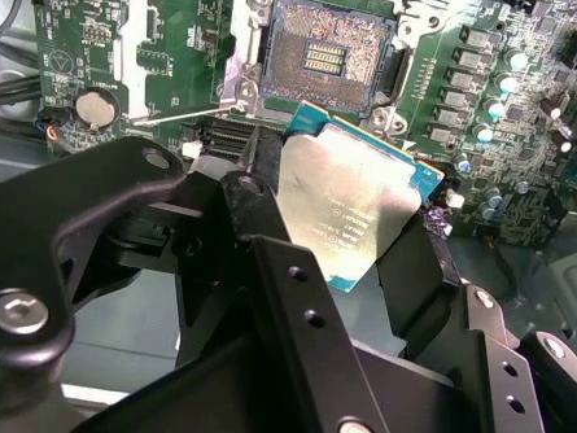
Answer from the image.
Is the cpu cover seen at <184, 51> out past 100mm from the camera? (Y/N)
Y.
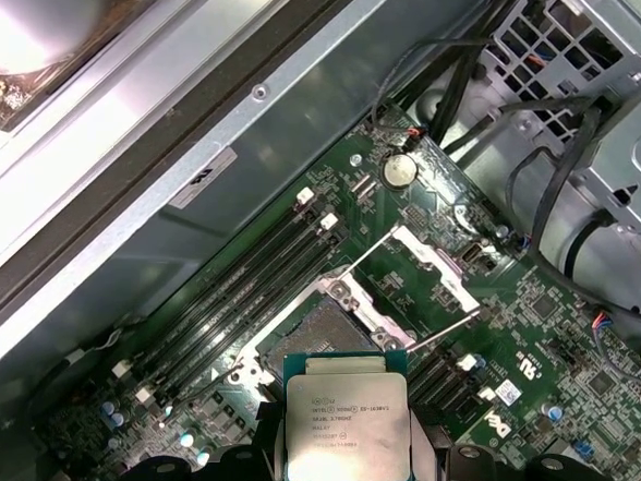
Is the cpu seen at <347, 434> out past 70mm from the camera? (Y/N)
Y.
